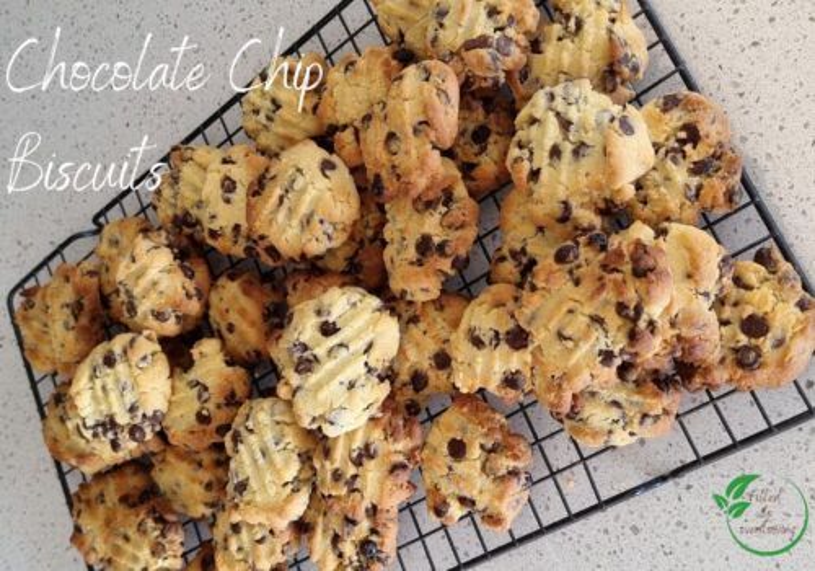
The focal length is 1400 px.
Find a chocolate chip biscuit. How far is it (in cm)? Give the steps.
Position in the image: (595, 314)
Edge pixels: (537, 393), (654, 235)
Apparent span = sqrt((654 - 537)**2 + (393 - 235)**2) = 197 px
Actual span ~ 7.3 cm
Depth = focal length * actual span / apparent span = 1400 * 7.3 / 197 = 51.9 cm
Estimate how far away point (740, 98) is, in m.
0.575
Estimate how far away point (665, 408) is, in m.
0.543
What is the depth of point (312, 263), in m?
0.606
